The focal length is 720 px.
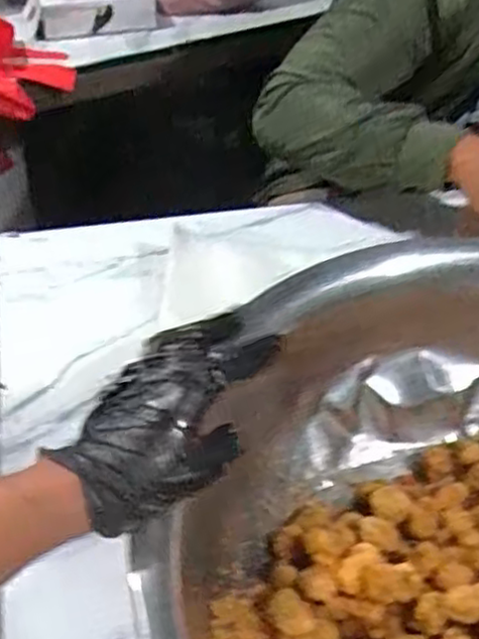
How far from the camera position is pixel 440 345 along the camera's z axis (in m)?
0.657

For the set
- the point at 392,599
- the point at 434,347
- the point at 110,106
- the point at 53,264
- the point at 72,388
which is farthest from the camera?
the point at 110,106

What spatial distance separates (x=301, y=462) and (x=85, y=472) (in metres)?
0.267

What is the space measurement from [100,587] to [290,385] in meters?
0.227

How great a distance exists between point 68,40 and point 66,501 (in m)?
1.224

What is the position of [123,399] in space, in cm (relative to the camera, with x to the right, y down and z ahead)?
(-7.1, 4.9, 43.7)

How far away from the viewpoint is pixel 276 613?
0.515 m

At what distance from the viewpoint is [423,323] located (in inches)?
25.51

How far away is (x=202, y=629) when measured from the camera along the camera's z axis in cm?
48.1

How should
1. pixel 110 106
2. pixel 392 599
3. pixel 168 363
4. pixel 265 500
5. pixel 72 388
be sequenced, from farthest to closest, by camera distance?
pixel 110 106
pixel 72 388
pixel 265 500
pixel 392 599
pixel 168 363

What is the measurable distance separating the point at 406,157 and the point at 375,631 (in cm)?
52.2

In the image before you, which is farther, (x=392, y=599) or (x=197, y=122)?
(x=197, y=122)

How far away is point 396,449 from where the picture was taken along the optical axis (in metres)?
0.665

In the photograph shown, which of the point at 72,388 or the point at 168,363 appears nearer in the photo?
the point at 168,363

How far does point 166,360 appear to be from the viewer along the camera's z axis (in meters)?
0.452

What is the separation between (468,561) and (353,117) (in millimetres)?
519

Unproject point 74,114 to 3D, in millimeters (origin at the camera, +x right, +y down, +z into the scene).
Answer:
(-360, -443, 1570)

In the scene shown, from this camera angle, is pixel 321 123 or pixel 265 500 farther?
pixel 321 123

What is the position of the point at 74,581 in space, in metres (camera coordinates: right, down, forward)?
(-0.133, 0.211, 0.564)

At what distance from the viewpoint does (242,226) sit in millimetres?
926

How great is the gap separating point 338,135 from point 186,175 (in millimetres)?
1010

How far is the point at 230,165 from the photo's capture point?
1.846 meters

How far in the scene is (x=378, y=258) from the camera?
61.9 cm
